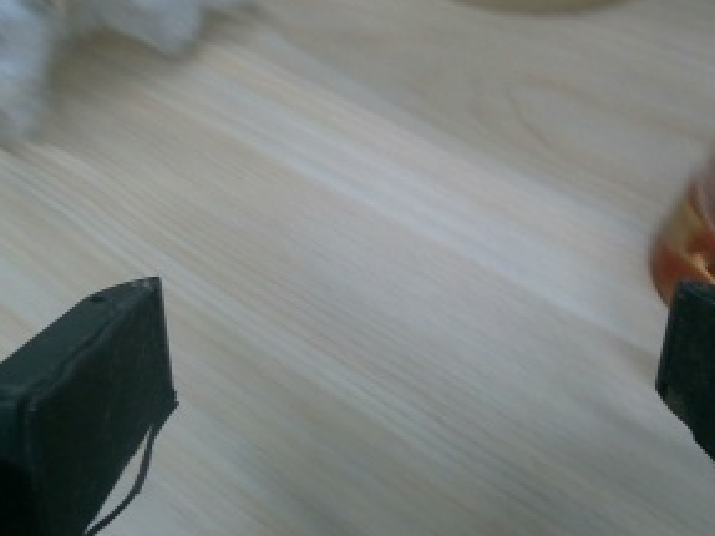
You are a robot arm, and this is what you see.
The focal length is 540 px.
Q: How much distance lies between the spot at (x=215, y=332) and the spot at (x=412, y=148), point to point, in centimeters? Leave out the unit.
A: 8.2
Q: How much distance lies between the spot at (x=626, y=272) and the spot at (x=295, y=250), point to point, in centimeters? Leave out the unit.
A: 9.1
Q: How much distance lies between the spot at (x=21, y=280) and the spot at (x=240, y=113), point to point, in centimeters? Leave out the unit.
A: 8.3
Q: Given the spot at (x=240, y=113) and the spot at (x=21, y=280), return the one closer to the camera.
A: spot at (x=21, y=280)
